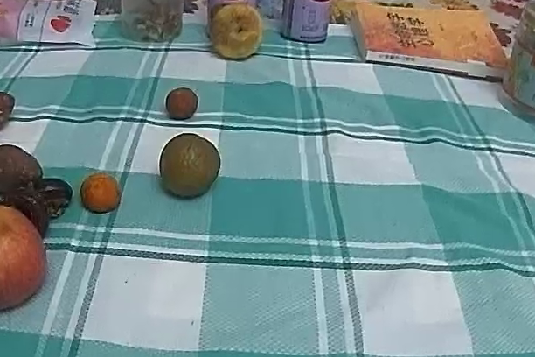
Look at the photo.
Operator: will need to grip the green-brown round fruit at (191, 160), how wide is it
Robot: 4.6 cm
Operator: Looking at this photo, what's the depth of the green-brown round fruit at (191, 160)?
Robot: 41.1 cm
